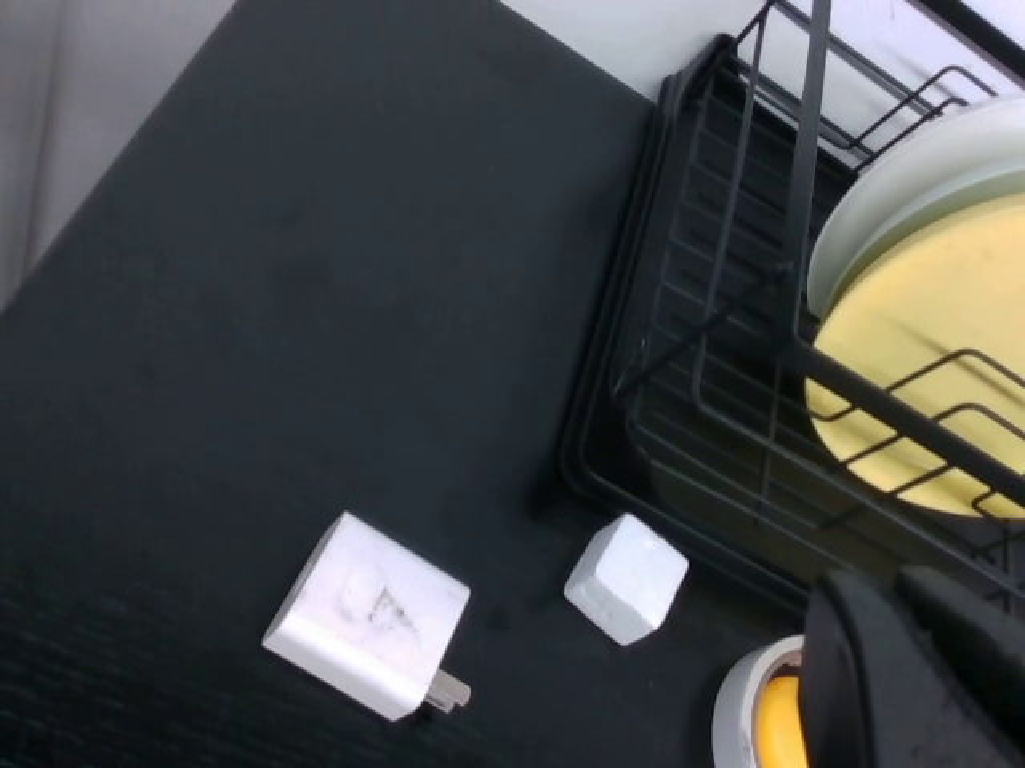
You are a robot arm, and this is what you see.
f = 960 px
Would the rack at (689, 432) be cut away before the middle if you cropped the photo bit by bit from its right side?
yes

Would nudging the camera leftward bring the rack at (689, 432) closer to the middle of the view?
no

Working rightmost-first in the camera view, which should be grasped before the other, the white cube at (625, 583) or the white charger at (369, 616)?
the white cube

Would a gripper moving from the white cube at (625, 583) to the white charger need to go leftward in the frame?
yes

